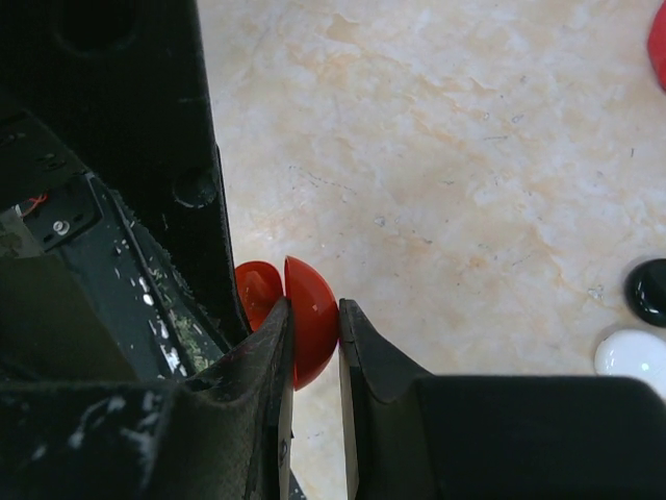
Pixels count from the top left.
deeper object, the point at (26, 327) vs the point at (237, 221): the point at (237, 221)
camera range to the point at (110, 301): 369 millimeters
est. distance the point at (441, 360) to the point at (110, 301): 294 millimeters
depth reading for the point at (441, 360): 309 millimeters
3D dist the point at (244, 369) to the point at (237, 221): 295 millimeters
estimated depth of the point at (244, 369): 86 millimeters
dist the point at (503, 96) to the point at (398, 132): 95 millimeters
